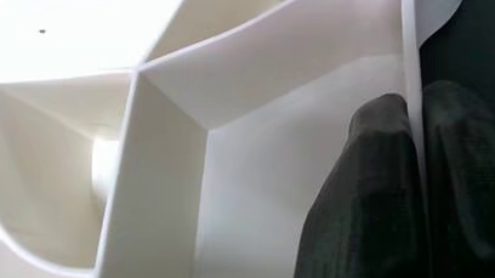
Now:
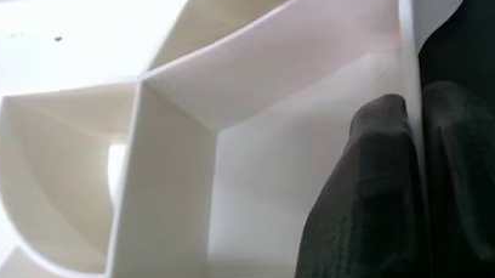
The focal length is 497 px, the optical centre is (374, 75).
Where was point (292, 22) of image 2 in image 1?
moved
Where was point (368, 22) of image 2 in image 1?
moved
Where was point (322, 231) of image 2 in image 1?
on the gripper
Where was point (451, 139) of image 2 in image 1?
on the gripper
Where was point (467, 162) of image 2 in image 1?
on the gripper
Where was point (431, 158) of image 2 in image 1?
on the gripper
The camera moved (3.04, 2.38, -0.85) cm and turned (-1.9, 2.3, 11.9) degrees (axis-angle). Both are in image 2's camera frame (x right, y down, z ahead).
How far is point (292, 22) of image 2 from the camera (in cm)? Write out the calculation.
Same point in image 1: it moved, so can't triangulate
Depth ≈ 12.2 cm
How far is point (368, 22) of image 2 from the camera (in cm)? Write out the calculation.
Same point in image 1: it moved, so can't triangulate
Depth ≈ 12.7 cm
